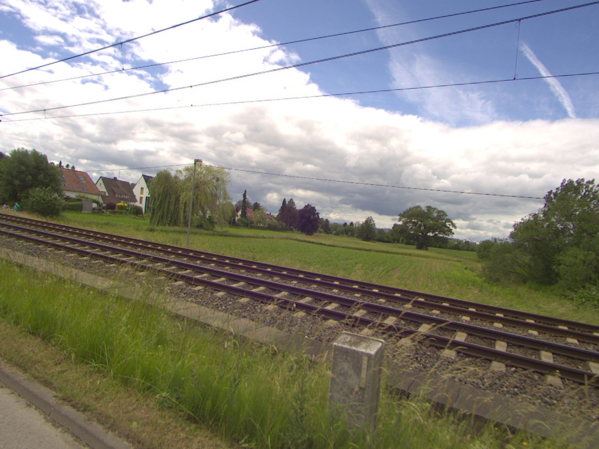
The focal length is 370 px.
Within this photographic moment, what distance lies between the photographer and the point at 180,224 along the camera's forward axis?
66.7 metres

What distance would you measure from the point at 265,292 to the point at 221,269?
3038mm

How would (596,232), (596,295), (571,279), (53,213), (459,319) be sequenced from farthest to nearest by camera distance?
(53,213) → (596,232) → (571,279) → (596,295) → (459,319)

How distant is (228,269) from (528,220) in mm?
34591

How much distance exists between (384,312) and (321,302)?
4.79ft

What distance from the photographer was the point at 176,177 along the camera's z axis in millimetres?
70439

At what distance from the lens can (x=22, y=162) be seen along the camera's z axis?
1608 inches

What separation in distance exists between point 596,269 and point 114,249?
3130cm

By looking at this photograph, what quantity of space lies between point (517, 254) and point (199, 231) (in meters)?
43.8

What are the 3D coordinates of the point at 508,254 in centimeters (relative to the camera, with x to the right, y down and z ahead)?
(2229, 313, 4020)

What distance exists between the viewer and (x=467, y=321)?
810 centimetres

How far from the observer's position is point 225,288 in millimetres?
8110

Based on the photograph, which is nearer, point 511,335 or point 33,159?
point 511,335

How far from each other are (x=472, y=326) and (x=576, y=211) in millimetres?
33172

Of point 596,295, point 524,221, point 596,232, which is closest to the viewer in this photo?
point 596,295

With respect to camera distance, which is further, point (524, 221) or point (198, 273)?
point (524, 221)

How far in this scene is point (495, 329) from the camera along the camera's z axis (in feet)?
25.3

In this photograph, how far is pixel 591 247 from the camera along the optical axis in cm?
2791

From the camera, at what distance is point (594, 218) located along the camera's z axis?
29.8 meters

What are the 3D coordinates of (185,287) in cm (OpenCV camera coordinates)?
(-255, 135, 811)

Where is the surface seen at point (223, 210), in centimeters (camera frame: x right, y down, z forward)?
(-1521, -260, 7299)

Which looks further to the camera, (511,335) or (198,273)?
(198,273)

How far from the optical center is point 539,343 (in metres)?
6.52
